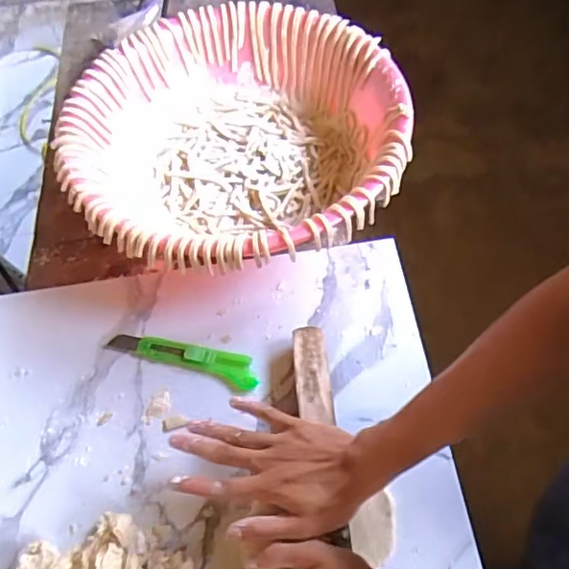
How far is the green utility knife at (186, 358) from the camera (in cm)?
61.3
